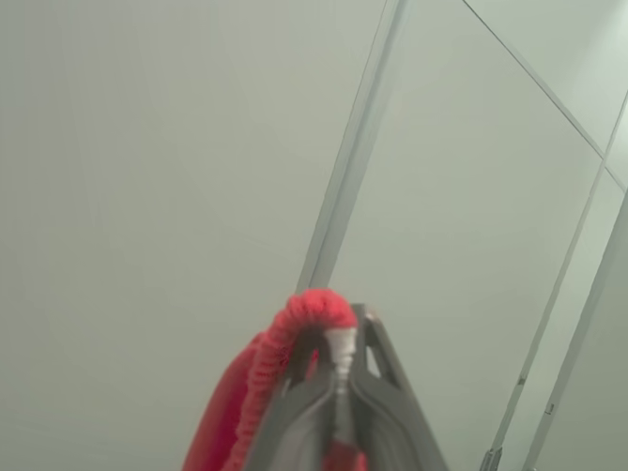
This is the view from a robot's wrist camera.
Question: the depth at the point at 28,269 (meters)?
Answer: 0.512

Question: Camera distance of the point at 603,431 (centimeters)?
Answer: 108.3

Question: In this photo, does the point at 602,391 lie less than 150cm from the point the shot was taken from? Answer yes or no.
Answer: Yes

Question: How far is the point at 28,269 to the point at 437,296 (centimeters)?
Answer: 75.5

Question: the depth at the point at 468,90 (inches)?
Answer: 35.4

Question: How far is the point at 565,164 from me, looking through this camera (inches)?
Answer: 46.9

